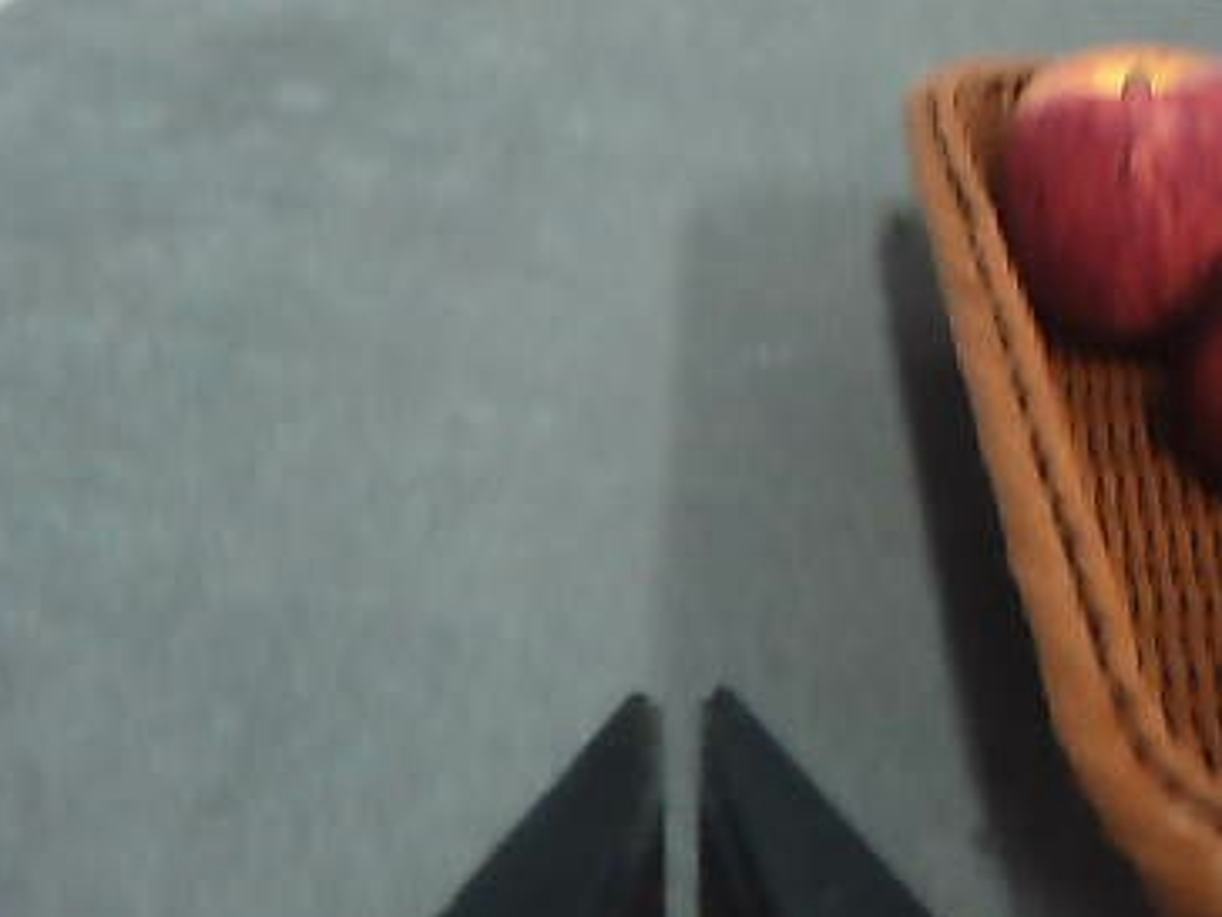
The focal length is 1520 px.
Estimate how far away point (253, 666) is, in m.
0.291
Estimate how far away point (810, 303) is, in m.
0.427
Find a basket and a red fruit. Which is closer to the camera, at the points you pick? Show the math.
Basket: pixel (1200, 623), depth ≈ 30.9 cm
Red fruit: pixel (1139, 186), depth ≈ 35.9 cm
Comparison: 30.9 < 35.9
Closer: basket
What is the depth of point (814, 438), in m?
0.370
